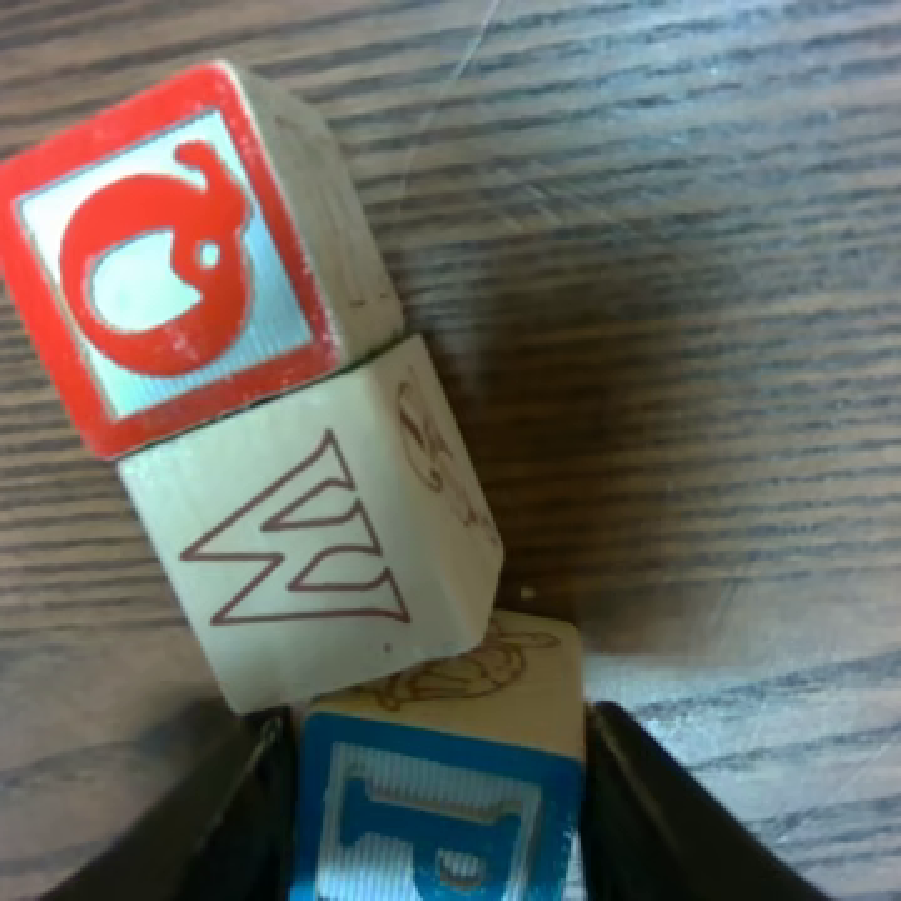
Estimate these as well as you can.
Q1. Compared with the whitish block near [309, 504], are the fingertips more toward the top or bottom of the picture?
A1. Bottom

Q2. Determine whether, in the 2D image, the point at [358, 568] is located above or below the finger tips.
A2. Above

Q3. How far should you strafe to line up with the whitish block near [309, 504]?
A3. Left 0.5 inches

